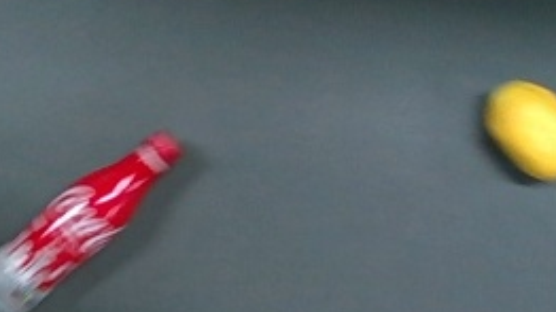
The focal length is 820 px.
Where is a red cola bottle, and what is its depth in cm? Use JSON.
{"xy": [75, 226], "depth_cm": 63.6}
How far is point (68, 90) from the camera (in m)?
0.671
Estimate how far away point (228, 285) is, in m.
0.672
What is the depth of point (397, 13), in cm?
65.7
